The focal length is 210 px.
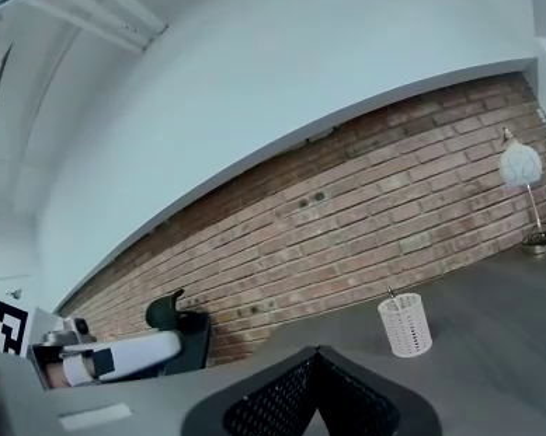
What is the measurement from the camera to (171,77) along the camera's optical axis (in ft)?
3.565

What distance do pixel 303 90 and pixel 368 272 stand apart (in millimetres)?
720

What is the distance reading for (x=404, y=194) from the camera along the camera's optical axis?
66.9cm

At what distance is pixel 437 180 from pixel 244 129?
0.750m

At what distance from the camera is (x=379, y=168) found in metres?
0.717

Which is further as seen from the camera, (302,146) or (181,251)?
(181,251)

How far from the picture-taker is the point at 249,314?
0.925m

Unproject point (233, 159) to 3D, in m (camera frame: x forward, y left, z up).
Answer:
(0.843, 0.156, 0.230)

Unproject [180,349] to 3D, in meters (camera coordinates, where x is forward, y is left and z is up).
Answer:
(0.163, 0.086, -0.111)

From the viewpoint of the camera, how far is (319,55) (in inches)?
28.28

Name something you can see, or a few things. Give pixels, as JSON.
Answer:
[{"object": "marker", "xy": [393, 295]}]

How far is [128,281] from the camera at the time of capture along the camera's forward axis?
139.4cm

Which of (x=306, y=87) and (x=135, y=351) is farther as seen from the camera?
(x=306, y=87)

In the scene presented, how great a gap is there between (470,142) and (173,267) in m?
1.522

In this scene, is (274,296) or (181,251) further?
(181,251)

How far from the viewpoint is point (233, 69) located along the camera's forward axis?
89.2 cm

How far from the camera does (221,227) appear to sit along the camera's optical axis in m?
1.018

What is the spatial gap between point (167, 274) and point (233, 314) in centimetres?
49.6
